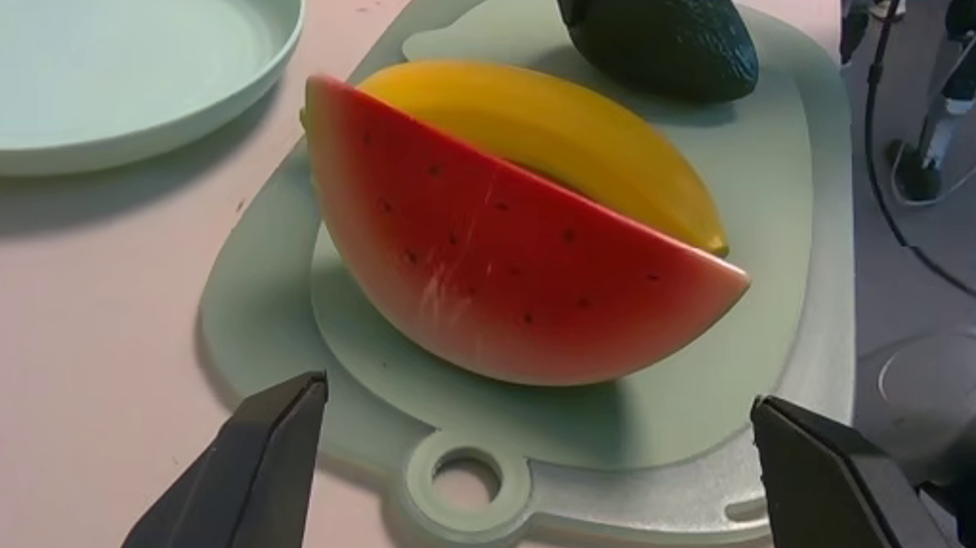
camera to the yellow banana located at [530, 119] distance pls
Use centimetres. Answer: 28.0 centimetres from the camera.
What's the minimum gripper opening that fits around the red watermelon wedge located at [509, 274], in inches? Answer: Maybe 2.1 inches.
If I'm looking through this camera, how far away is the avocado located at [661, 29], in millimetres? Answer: Approximately 305 millimetres.
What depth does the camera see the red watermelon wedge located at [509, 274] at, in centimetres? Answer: Looks like 19.1 centimetres.
